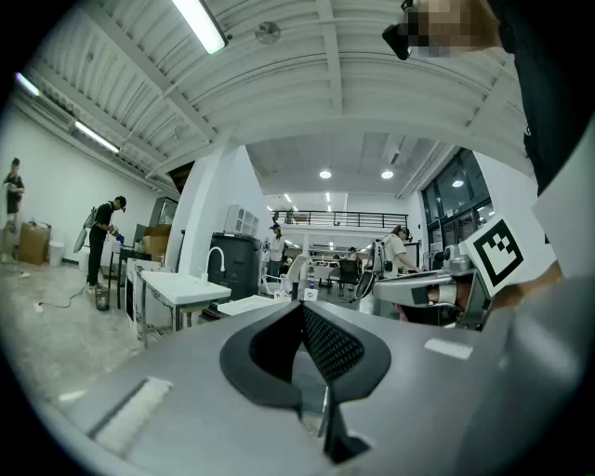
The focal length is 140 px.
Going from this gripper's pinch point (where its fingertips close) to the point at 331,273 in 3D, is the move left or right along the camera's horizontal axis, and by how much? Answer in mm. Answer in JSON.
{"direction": "right", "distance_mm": 875}

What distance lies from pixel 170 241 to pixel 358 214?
23.085 ft

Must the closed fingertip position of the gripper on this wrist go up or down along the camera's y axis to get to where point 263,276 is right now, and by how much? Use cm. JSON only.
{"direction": "down", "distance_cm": 45.3}

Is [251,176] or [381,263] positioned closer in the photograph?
[381,263]

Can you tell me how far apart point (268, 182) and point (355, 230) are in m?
5.365

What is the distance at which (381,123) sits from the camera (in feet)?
3.830

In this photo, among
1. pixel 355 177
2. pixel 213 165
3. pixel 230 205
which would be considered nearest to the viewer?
pixel 213 165

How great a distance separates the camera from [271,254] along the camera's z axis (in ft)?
10.074

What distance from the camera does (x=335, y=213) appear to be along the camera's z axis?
694.0cm

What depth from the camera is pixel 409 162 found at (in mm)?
4591

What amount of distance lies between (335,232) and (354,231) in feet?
2.999

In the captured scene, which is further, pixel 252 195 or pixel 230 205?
pixel 252 195

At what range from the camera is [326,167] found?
20.143 feet

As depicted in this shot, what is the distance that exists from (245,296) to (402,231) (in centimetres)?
223.4

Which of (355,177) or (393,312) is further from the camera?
(355,177)

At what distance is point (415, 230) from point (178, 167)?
844.2 centimetres

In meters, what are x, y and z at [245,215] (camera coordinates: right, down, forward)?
(-1.254, -0.475, 3.171)

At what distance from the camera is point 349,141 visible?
4569 mm

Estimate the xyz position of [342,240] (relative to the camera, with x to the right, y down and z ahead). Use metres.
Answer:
(2.229, 0.257, 6.998)

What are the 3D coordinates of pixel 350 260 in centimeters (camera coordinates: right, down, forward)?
(122.5, 61.4, 323.3)

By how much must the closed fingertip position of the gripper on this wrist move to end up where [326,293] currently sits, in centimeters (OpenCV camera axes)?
(74.9, 153.5, 352.0)

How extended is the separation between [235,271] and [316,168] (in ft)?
20.407

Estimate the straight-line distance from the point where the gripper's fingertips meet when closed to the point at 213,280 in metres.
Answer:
1.725

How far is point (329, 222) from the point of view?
7.194 meters

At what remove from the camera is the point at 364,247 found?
298.08 inches

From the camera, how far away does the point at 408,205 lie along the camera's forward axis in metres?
5.787

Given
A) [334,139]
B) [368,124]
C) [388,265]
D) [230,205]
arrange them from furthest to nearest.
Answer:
[334,139]
[230,205]
[388,265]
[368,124]
